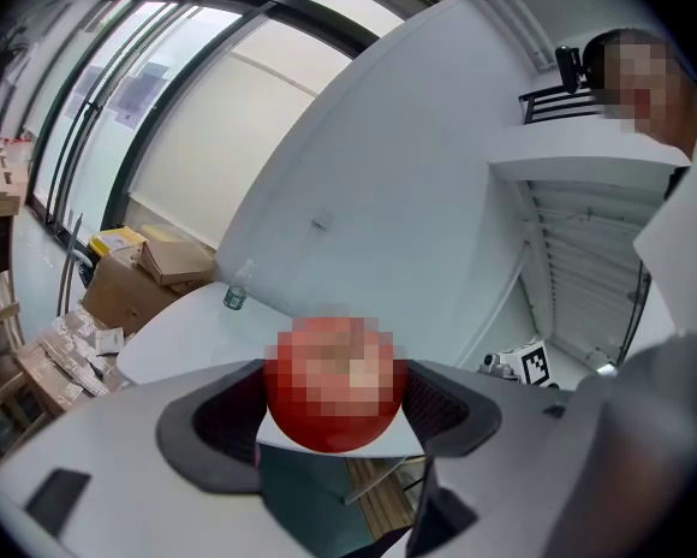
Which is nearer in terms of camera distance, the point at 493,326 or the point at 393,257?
the point at 393,257

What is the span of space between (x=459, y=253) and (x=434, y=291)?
34.4cm

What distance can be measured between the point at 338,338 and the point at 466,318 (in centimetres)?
180.0

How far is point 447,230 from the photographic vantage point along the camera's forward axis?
1119 millimetres

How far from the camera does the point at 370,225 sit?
936mm

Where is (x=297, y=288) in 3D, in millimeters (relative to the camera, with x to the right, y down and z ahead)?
(-260, 46, 901)

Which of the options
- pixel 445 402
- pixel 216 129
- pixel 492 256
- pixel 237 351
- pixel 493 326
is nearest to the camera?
pixel 445 402

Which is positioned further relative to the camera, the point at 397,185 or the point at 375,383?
the point at 397,185

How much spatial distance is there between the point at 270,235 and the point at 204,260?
1.036ft

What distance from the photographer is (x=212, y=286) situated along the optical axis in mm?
629

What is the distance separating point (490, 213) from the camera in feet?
4.070

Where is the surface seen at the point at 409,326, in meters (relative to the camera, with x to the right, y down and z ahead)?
(0.432, 0.336, 1.239)

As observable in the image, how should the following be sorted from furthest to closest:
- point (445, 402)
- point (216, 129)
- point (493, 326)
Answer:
point (493, 326) > point (216, 129) > point (445, 402)

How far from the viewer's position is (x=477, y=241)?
125.9 cm

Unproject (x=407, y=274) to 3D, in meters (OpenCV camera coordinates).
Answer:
(0.370, -0.026, 1.104)

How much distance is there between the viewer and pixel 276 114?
84.1 cm

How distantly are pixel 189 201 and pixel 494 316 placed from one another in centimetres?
281.9

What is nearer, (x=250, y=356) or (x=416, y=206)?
(x=250, y=356)

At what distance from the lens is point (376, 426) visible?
2.78 inches

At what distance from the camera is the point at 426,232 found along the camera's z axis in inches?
41.89

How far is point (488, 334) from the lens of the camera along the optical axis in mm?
1719

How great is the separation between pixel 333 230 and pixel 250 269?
487 mm

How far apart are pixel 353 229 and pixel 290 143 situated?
0.513 m
